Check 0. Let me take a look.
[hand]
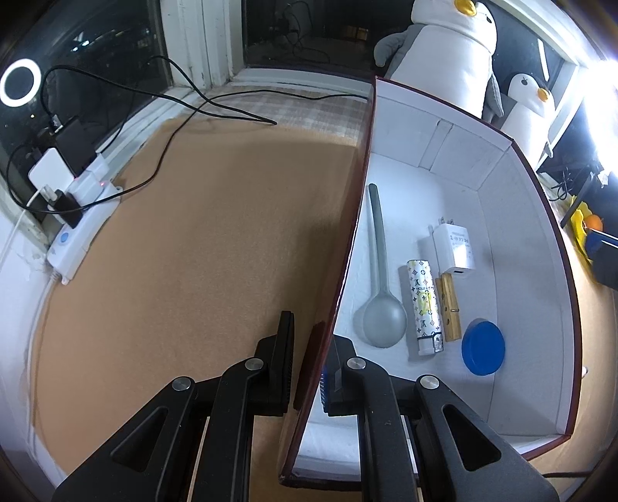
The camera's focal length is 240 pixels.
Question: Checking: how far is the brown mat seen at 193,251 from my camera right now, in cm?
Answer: Approximately 19.4 centimetres

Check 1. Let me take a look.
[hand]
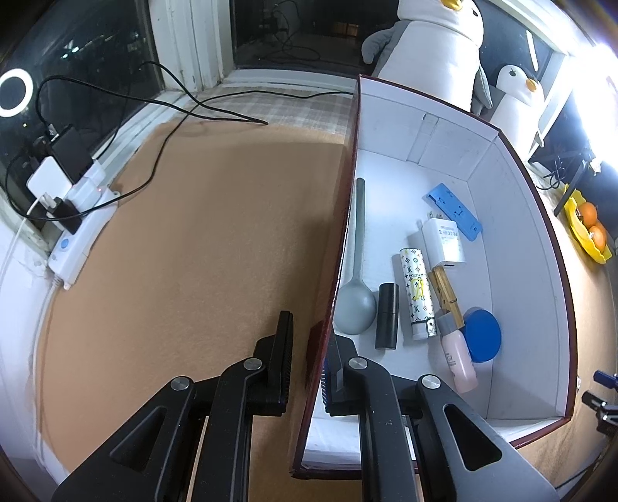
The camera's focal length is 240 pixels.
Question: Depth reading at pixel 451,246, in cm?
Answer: Approximately 19.0 centimetres

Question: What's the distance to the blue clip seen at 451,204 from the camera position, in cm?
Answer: Approximately 23.6 centimetres

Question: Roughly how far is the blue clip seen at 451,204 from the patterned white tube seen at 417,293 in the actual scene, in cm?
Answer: Approximately 13.3 centimetres

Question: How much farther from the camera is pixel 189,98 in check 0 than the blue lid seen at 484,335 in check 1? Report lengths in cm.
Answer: 17.8 centimetres

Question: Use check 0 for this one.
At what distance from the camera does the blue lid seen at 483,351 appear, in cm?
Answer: Approximately 15.0 centimetres

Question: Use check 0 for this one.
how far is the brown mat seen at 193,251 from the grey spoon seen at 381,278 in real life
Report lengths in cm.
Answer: Approximately 16.4 centimetres

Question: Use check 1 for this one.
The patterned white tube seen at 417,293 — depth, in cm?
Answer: Approximately 18.1 centimetres

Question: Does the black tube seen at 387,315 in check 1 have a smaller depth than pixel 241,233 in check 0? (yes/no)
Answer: Yes

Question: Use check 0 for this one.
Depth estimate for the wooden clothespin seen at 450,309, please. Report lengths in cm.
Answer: Approximately 16.9 centimetres

